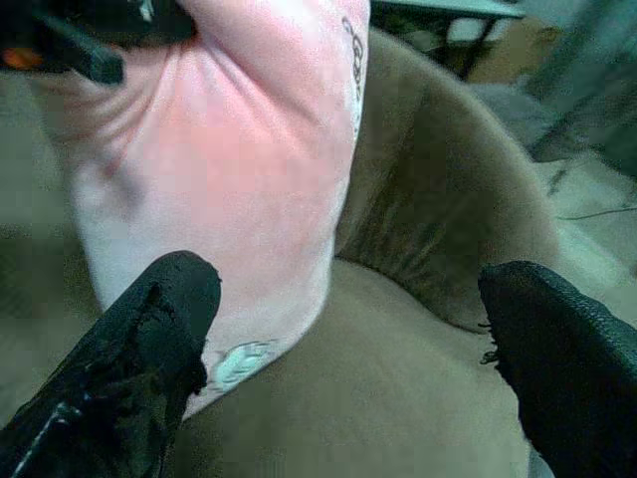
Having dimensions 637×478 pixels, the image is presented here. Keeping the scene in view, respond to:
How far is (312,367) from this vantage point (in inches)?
21.63

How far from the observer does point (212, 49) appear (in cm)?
23.9

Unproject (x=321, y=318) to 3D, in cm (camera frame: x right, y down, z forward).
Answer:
(0.7, 12.5, 62.5)

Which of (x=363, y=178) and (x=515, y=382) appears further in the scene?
(x=363, y=178)

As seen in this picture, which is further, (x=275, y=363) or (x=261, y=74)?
(x=275, y=363)

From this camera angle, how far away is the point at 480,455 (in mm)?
533

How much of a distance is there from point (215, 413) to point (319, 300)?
179 millimetres

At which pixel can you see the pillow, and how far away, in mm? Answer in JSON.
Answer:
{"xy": [239, 169], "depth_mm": 285}

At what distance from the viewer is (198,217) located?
288 mm

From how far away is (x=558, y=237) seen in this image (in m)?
0.631

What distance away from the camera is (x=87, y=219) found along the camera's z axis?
275mm

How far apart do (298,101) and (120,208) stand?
0.455ft

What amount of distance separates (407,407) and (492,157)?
1.270 feet

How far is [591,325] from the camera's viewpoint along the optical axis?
69 mm

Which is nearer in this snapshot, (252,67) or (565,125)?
(252,67)

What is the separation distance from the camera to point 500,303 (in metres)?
0.094

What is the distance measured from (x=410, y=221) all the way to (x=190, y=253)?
610 mm

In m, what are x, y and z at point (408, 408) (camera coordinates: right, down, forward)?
(0.122, 0.230, 0.544)
